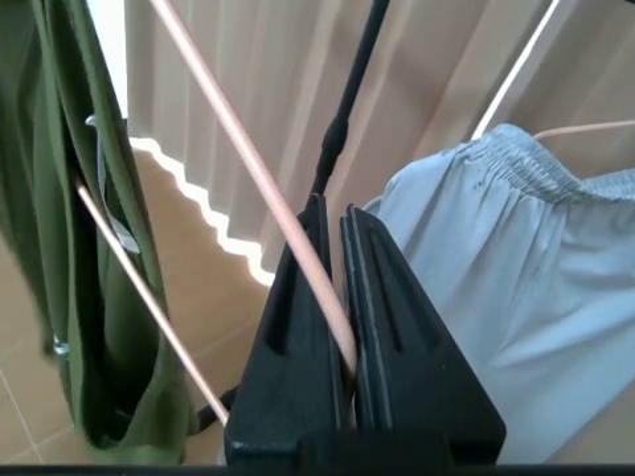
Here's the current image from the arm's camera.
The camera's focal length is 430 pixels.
- Which is the more distant of pixel 405,91 and pixel 384,205?
= pixel 405,91
- Work out how far pixel 175,257 is from the camera's viewpoint. (in cm) A rough figure will do. Number only.
= 138
- Does pixel 318,93 appear closer to the camera than pixel 573,343 in this picture?
= No.
- I'm checking: pixel 609,118 further than 46 centimetres from the camera?
= Yes.
